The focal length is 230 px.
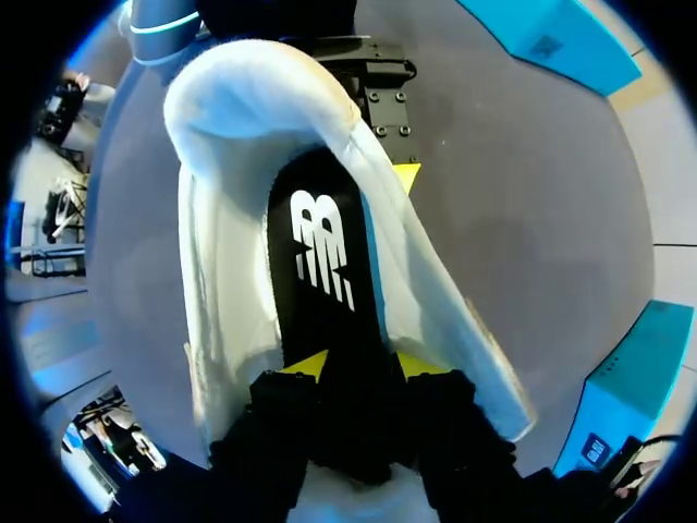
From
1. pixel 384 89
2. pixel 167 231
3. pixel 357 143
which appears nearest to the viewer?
pixel 357 143

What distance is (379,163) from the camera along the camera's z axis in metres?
0.065

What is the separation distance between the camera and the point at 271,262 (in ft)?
0.368

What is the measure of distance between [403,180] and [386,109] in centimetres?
3.9

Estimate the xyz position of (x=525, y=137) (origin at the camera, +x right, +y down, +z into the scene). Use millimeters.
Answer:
(146, -118, 143)

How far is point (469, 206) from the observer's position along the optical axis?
0.480 ft

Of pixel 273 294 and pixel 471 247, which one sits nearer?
pixel 273 294

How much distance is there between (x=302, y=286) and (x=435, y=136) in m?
0.138

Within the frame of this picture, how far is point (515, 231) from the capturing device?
148 mm

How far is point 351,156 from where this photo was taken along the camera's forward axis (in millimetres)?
63

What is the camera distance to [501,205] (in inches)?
5.77

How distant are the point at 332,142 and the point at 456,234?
116 millimetres

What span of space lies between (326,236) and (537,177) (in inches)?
7.29

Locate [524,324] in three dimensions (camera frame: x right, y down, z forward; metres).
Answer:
(0.133, 0.047, 0.152)

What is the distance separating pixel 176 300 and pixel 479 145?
278mm

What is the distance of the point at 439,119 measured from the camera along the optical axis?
0.142m

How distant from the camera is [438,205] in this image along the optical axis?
0.480 feet

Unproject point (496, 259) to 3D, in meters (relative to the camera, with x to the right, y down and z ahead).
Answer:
(0.097, -0.006, 0.149)

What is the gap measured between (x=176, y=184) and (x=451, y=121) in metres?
0.235

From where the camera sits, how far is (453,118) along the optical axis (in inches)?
5.60

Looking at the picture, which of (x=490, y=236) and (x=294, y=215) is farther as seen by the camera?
(x=490, y=236)

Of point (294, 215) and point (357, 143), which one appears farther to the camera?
point (294, 215)

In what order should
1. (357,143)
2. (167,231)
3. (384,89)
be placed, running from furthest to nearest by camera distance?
(167,231)
(384,89)
(357,143)
